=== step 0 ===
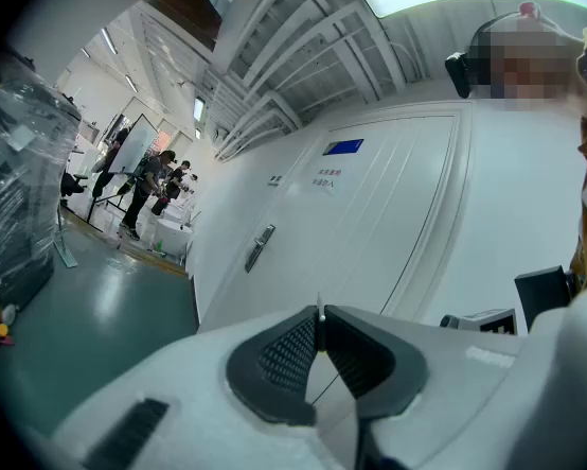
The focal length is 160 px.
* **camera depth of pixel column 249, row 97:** 1.57m
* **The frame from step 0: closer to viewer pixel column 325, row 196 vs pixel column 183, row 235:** pixel column 325, row 196
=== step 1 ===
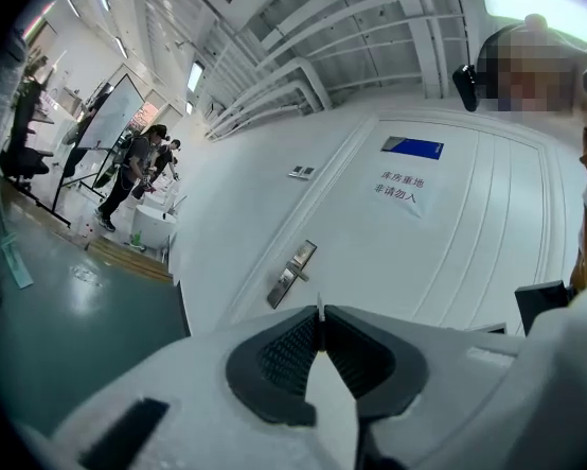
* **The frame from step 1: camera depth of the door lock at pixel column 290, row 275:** 0.69m
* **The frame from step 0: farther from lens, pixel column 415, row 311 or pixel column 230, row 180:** pixel column 230, row 180
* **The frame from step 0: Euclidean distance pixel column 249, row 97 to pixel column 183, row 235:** 2.54m
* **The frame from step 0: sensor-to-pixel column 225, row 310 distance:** 1.03m
